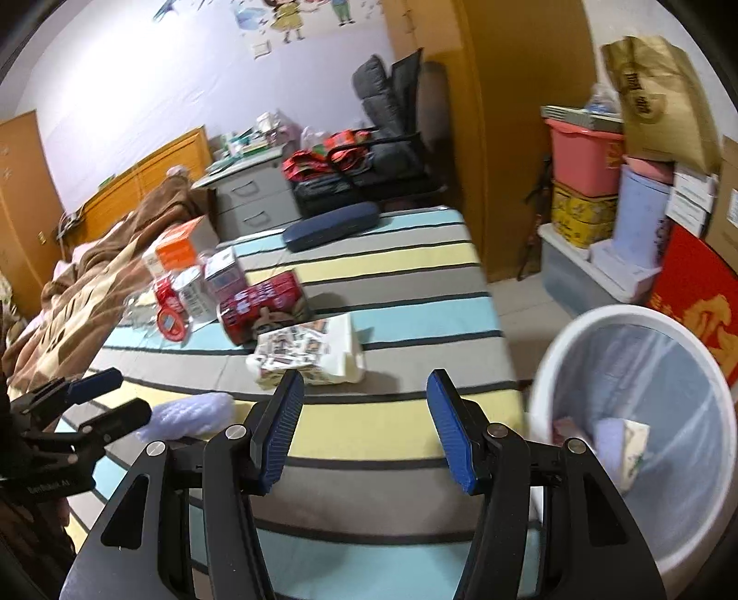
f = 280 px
Q1. Which is further into the scene, the surface at <239, 255> or the surface at <129, 203>?
A1. The surface at <129, 203>

Q2. Say how far the surface at <170, 312> is from the surface at <239, 255>. Don't use digits.
A2. Seventeen centimetres

Q3. Determine whether the surface at <219, 262> is located at a distance greater than 20 centimetres from the camera.
A3. Yep

Q4. For the log: distance between the surface at <529, 279> and the surface at <219, 262>? Don't use digits.
A4. One hundred four centimetres

Q5. If you measured straight from the surface at <472, 188> to the surface at <376, 160> with a ruler, what would you get? Don't use digits.
A5. Thirty-one centimetres

Q6. Quick one: depth of the surface at <472, 188>? Don't use digits.
A6. Eighty centimetres

